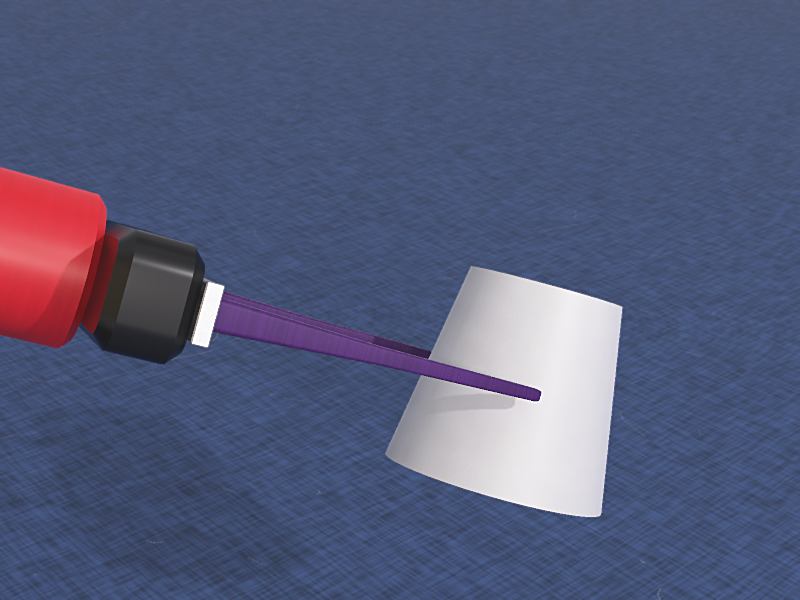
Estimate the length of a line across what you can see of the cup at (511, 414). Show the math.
Actual span ≈ 8.0 cm
Edges: (489, 495), (549, 285)
Span in pixels = √((549 - 489)² + (495 - 285)²) = 218 px
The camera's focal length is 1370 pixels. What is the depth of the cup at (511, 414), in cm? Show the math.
Depth = focal length · actual span / span in pixels = 1370 · 8.0 / 218 = 50.3 cm
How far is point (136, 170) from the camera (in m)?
1.201
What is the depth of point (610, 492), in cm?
76.6
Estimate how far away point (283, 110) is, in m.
1.377
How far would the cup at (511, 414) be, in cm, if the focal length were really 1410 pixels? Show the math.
Depth = focal length · actual span / span in pixels = 1410 · 8.0 / 218 = 51.7 cm
